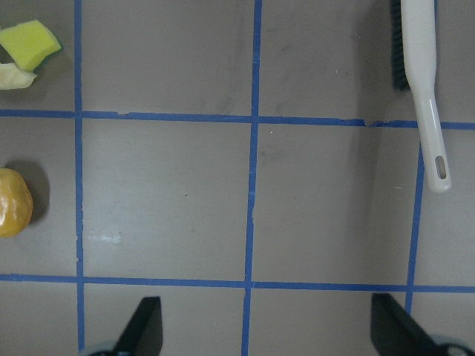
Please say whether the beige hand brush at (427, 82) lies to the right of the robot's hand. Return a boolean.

True

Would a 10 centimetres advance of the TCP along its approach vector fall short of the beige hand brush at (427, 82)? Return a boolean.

True

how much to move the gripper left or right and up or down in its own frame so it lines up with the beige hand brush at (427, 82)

Right by 21.7 centimetres; up by 15.1 centimetres

